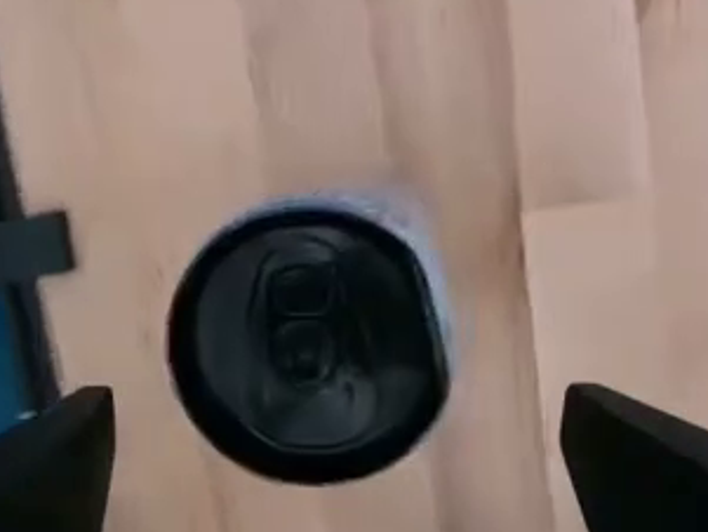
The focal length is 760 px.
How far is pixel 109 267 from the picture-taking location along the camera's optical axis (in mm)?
300

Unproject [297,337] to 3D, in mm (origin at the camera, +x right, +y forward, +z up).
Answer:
(-11, 138, -13)

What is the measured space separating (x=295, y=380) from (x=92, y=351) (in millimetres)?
194

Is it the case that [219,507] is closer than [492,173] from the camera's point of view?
No

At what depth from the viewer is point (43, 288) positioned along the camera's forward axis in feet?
0.995

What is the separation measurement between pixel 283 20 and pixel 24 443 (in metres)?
0.228

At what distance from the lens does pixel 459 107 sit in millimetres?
281

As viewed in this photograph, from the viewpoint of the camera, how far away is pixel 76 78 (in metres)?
0.289

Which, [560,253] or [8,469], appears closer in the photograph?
[8,469]

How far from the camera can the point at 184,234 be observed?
296 mm

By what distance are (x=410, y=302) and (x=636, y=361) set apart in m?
0.181

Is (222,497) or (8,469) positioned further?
(222,497)

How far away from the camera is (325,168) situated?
28.8 centimetres

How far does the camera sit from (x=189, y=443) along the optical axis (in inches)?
12.20

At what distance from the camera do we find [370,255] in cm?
13.8

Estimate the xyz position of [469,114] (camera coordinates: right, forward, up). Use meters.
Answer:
(0.041, 0.281, 0.054)

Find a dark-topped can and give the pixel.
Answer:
(311, 344)

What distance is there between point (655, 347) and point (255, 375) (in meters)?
0.198
